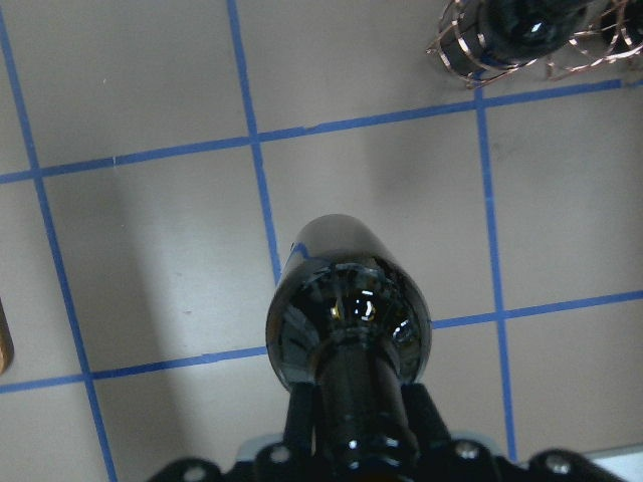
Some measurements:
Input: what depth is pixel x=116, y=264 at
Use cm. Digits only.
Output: 52.1
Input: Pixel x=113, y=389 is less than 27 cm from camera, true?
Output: No.
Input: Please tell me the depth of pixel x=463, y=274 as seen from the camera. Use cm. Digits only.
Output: 52.7
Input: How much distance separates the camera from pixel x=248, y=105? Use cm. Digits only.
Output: 49.3
